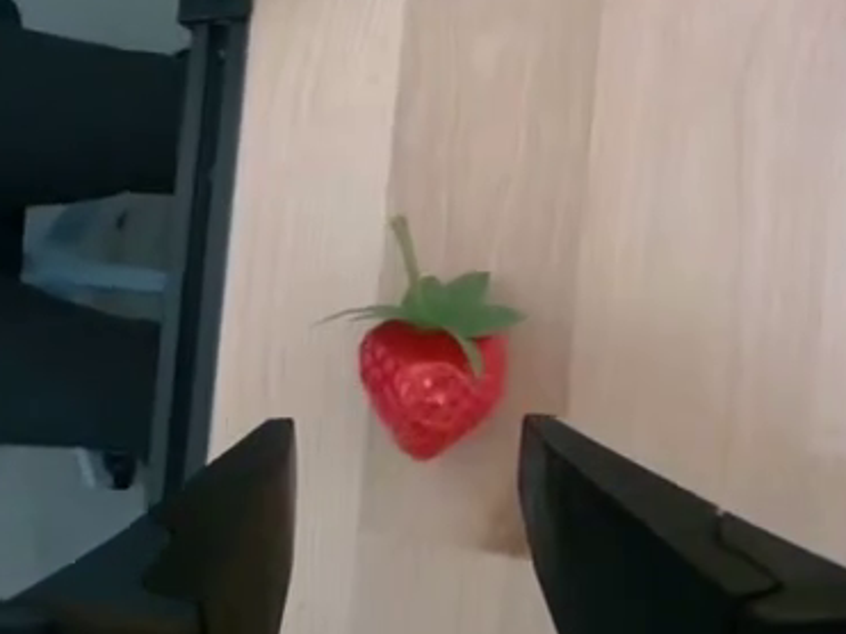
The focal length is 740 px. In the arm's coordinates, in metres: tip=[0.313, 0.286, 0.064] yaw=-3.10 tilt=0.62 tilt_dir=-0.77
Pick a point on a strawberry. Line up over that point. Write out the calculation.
Strawberry: at (429, 381)
Spot straight below the gripper: (482, 427)
Offset right in the picture: about -0.008 m
Offset up in the picture: about 0.009 m
Picture right, in the arm's axes = (cos(yaw), sin(yaw)) = (cos(-3.10), sin(-3.10)) = (-0.999, -0.042)
Picture up, in the arm's axes = (-sin(yaw), cos(yaw)) = (0.042, -0.999)
Move = offset right * picture right + offset up * picture up = -0.008 * (-0.999, -0.042) + 0.009 * (0.042, -0.999) = (0.008, -0.009) m
Goal = tip + move = (0.313, 0.286) + (0.008, -0.009) = (0.321, 0.277) m
Distance to move = sqrt(0.008^2 + (-0.009)^2) = 0.012 m
Lined up already (within 0.02 m)? 0.012 < 0.02, so yes
